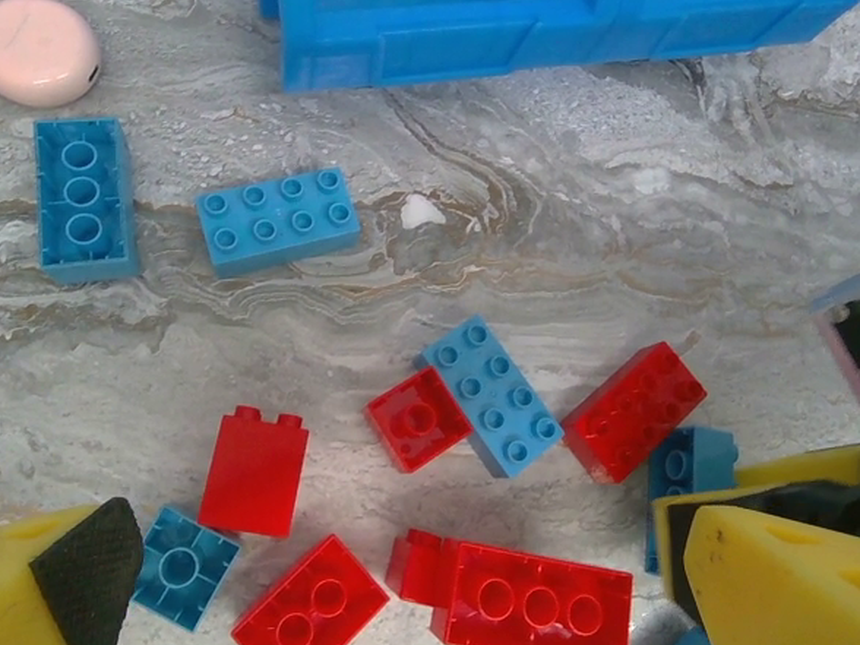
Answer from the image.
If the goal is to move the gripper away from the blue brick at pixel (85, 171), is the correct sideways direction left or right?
right

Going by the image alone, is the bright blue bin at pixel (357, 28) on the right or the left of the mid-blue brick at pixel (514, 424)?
left

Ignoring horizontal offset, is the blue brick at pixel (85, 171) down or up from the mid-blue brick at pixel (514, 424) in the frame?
up

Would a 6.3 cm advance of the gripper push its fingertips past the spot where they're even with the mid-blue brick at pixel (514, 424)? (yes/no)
no

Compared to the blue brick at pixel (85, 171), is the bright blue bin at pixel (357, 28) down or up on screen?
up

